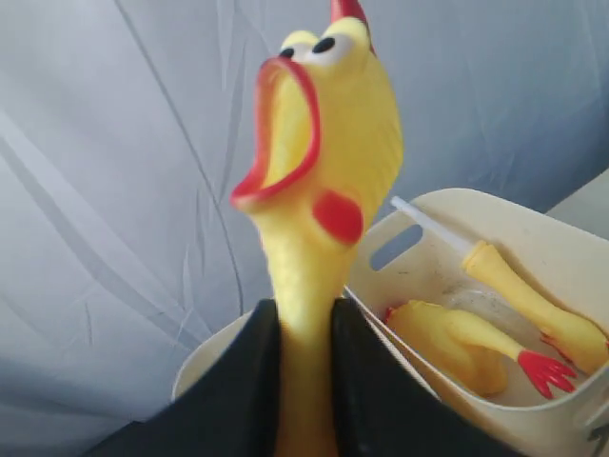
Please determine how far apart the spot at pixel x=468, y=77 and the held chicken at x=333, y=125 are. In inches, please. Approximately 24 inches.
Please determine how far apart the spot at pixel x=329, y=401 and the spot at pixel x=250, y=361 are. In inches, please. Approximately 1 inch.
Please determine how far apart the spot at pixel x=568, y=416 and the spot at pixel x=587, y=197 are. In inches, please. Approximately 17 inches.
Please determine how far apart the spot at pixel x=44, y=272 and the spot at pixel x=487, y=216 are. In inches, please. Approximately 20 inches.
